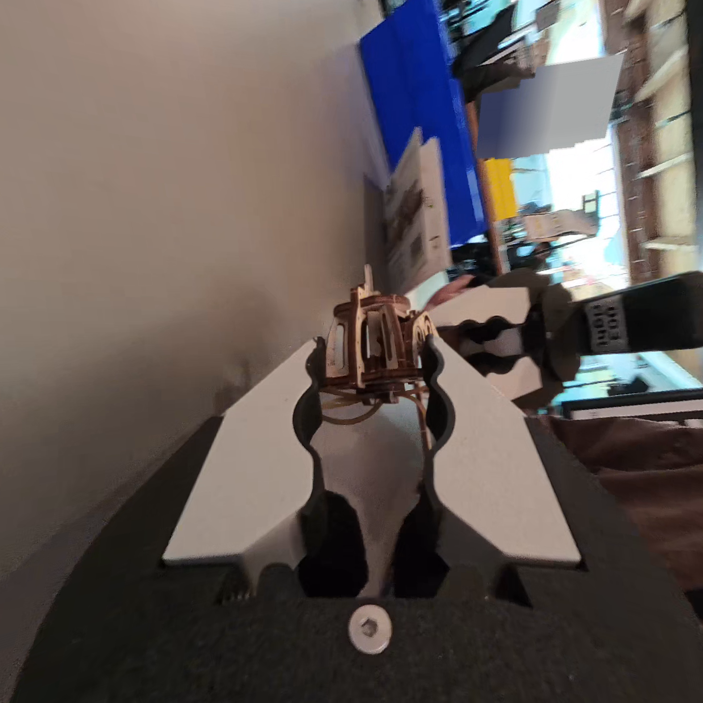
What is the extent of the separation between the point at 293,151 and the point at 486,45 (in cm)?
218.1

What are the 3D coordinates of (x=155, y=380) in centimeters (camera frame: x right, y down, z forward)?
(-7.3, 1.2, 14.2)

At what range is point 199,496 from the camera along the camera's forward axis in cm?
7.3

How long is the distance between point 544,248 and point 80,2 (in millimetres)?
3859

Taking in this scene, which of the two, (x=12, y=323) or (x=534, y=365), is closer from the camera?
(x=12, y=323)

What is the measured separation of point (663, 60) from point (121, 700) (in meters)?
7.273

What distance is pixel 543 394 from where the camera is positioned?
0.243m

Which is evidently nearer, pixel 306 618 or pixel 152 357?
pixel 306 618

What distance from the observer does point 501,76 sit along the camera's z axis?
5.906ft

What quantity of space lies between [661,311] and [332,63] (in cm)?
38.8

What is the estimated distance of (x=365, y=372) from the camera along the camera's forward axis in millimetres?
138

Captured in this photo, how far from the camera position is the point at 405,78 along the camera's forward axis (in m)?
0.482

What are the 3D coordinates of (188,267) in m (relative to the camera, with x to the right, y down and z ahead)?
(-0.071, -0.036, 0.169)

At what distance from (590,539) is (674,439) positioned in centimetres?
48.6

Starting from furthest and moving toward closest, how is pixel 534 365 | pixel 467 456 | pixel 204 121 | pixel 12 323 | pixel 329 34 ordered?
pixel 329 34
pixel 534 365
pixel 204 121
pixel 12 323
pixel 467 456

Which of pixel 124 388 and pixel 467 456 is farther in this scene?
pixel 124 388

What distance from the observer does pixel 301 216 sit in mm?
271

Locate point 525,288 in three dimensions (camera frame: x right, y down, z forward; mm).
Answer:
(121, -42, 243)

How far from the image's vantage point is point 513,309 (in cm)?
23.4

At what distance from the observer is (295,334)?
0.755ft

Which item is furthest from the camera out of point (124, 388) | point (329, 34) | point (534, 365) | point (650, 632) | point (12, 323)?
point (329, 34)

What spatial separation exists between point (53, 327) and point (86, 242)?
3.4 centimetres

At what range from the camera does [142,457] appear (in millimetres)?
130
